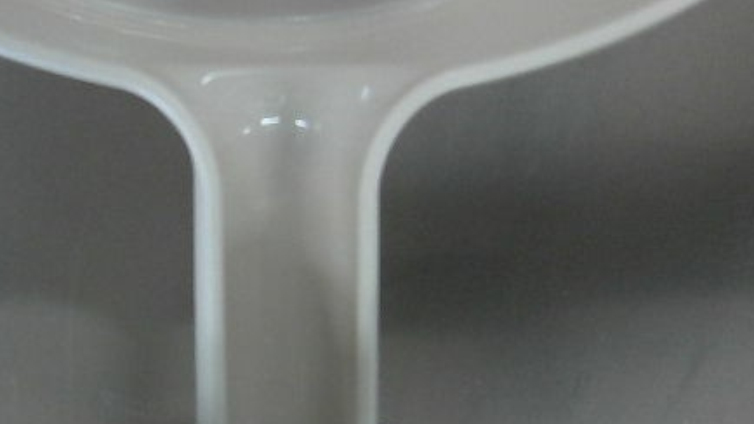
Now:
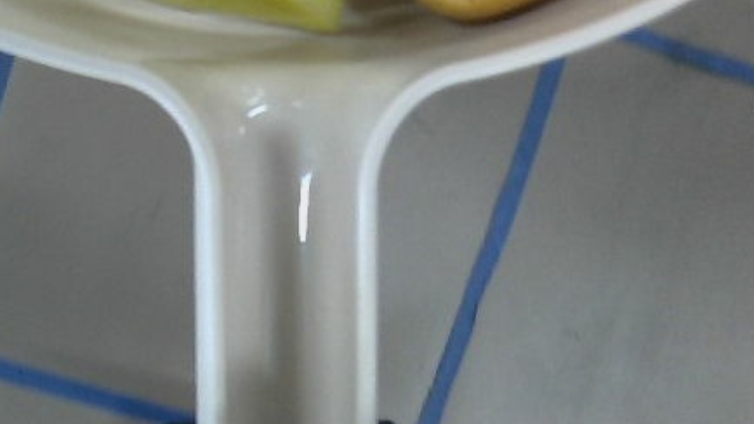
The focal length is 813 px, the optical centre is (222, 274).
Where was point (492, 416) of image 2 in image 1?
out of view
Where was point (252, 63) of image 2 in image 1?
moved
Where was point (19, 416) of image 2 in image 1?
out of view
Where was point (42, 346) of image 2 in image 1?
out of view
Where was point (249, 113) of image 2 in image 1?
moved
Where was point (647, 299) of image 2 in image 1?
out of view
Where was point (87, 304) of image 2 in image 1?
out of view
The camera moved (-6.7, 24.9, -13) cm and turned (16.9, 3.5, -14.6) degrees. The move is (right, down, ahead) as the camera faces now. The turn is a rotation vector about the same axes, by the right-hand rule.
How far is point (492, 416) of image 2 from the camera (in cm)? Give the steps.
In image 1: out of view, so can't triangulate
Depth: about 34.2 cm
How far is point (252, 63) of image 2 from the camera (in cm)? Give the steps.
In image 1: it moved, so can't triangulate
Depth: about 14.1 cm
